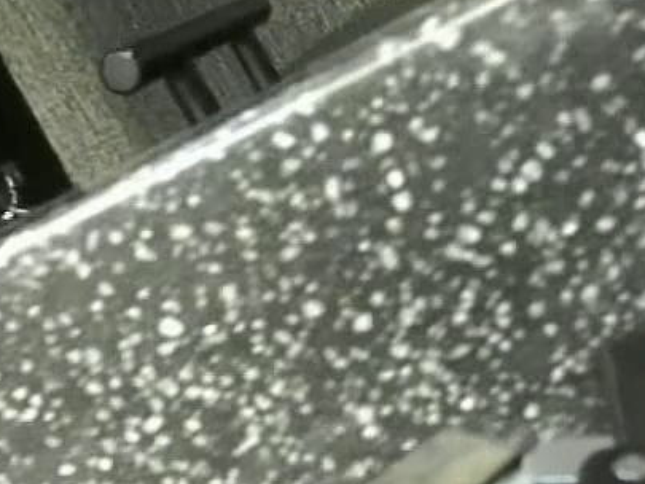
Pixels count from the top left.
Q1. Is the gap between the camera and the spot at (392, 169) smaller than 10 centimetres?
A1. no

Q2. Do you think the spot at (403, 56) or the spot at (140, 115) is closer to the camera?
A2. The closer one is the spot at (403, 56).

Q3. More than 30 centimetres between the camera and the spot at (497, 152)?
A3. no

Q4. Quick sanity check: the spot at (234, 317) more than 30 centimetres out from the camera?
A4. no

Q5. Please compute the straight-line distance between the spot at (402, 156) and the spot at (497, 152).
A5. It comes to 1.3 centimetres.

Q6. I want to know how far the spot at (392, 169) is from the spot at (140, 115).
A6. I get 93.5 centimetres.

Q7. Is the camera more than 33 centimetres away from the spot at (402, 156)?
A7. no

